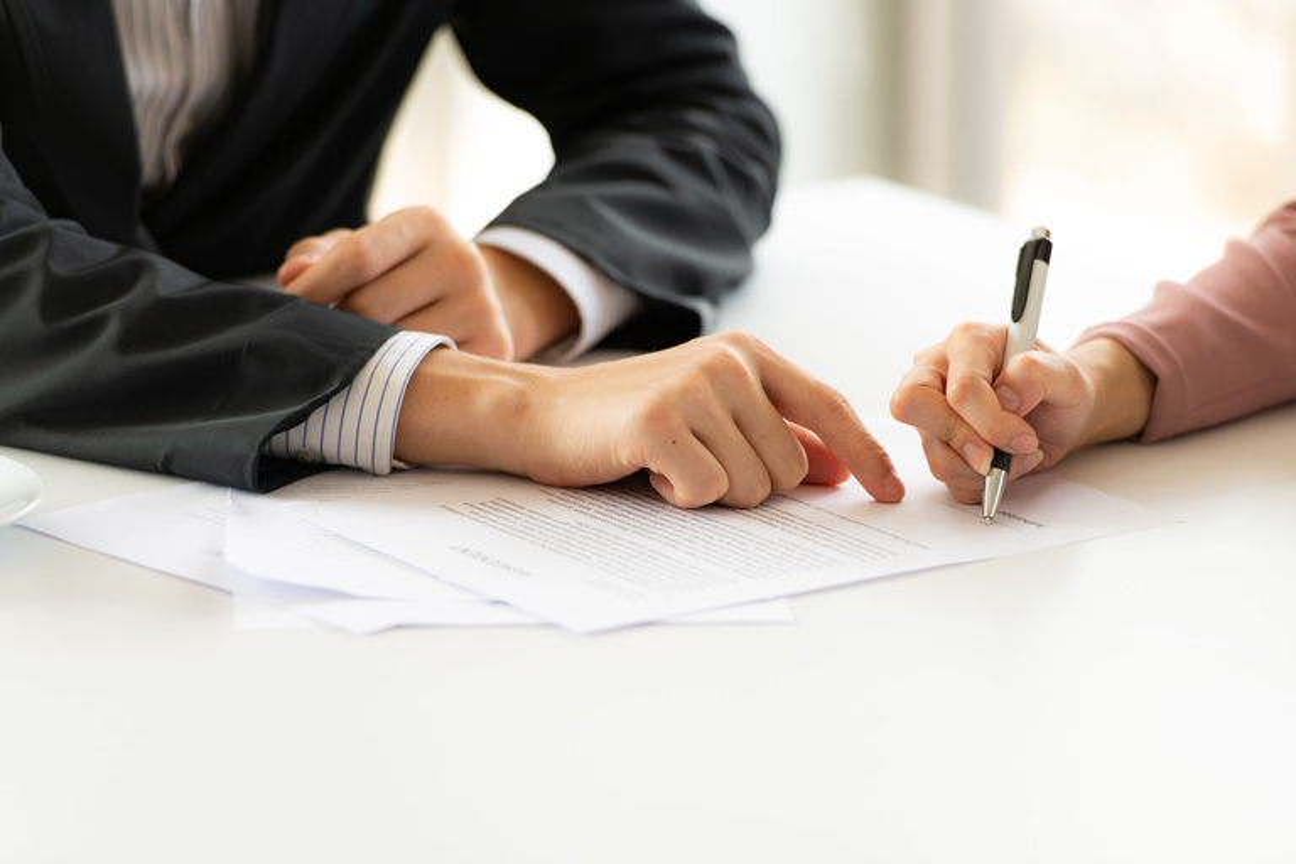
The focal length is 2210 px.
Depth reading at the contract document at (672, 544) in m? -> 0.891 m
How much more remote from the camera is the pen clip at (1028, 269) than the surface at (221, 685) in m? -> 0.161 m
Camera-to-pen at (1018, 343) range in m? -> 0.965 m
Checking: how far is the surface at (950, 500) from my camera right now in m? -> 0.958 m
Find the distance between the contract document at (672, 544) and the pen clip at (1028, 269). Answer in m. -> 0.195 m
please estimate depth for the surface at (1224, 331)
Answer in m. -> 1.073 m
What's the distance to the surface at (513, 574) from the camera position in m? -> 0.852 m
